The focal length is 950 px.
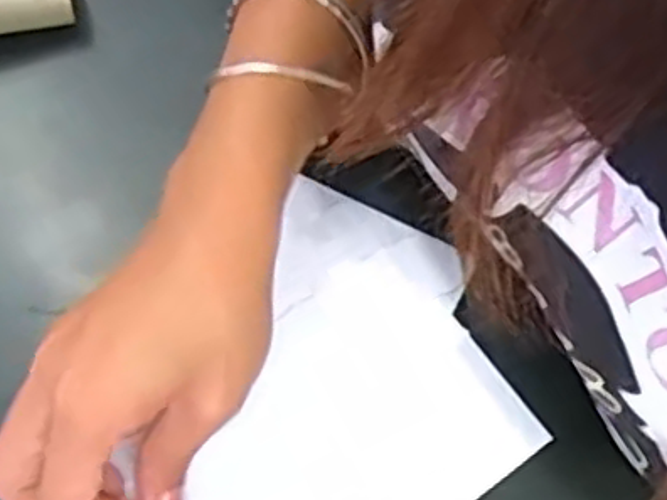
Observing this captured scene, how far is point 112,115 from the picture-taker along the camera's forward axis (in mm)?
423

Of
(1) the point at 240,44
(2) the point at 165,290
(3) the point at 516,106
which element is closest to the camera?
(3) the point at 516,106

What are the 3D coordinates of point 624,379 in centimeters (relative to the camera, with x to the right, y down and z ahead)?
(7.5, 3.4, 25.2)

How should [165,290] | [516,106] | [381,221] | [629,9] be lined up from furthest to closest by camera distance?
[381,221] > [165,290] > [516,106] > [629,9]

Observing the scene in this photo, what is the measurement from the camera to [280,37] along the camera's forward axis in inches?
13.72

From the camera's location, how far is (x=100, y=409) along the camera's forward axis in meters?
0.29

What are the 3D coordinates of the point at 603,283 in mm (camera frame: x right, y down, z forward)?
(69, 9, 249)

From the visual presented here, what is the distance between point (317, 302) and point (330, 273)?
1.3 centimetres

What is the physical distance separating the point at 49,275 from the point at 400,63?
0.20 metres

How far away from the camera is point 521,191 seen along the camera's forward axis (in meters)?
0.25

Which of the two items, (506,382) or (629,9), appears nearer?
(629,9)

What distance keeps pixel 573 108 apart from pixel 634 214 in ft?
0.10

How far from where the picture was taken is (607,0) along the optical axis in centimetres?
21.3

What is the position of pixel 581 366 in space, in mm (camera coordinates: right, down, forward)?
(68, 32, 266)

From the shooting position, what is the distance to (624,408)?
0.26m

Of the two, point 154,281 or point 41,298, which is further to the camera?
point 41,298

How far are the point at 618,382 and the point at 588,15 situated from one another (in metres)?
0.10

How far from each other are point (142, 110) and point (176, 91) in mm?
18

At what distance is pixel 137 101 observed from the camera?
0.43 m

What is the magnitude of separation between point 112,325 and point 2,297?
9.7cm

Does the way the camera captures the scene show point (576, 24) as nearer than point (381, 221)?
Yes

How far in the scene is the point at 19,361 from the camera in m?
0.37

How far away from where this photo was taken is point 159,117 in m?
0.42
